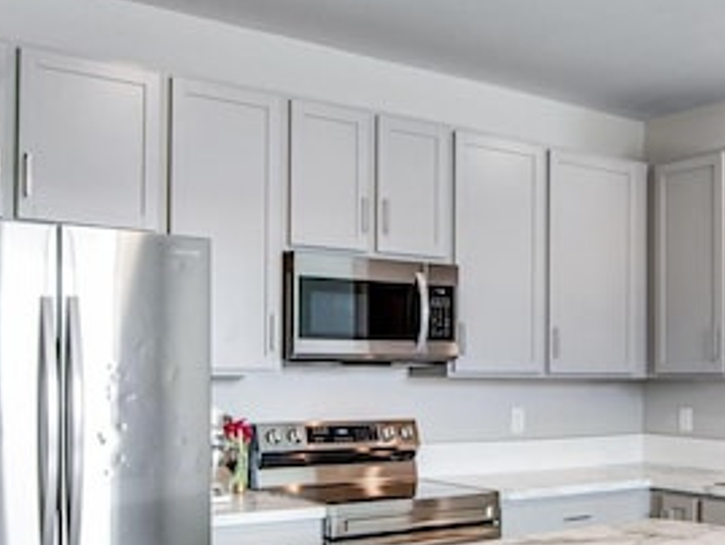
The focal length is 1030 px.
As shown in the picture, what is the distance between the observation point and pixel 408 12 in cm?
378

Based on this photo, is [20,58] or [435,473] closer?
[20,58]

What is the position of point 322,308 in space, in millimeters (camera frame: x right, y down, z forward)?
(-139, 137, 3742)

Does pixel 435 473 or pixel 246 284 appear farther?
pixel 435 473

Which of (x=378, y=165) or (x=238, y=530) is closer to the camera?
(x=238, y=530)

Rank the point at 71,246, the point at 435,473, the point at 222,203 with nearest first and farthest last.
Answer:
1. the point at 71,246
2. the point at 222,203
3. the point at 435,473

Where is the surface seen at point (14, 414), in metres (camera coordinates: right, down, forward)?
(-0.86, 0.36, 2.66)

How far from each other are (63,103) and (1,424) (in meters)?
1.12

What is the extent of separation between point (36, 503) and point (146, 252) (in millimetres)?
726

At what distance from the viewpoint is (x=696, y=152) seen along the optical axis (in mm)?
4830

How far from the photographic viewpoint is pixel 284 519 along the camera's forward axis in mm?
3280

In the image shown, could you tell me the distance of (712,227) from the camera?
438 cm

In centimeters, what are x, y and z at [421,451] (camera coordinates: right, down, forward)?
(25, 75, 427)

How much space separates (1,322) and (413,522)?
154cm

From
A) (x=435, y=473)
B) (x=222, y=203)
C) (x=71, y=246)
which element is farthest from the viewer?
(x=435, y=473)

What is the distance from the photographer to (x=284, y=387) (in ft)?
13.0

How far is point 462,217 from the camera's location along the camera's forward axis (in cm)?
416

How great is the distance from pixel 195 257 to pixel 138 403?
44 centimetres

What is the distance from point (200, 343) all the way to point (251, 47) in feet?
4.88

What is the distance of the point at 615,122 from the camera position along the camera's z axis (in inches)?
199

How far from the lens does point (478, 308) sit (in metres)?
4.17

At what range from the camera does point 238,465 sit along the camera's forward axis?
3721 mm

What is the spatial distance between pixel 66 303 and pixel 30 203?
0.60 m
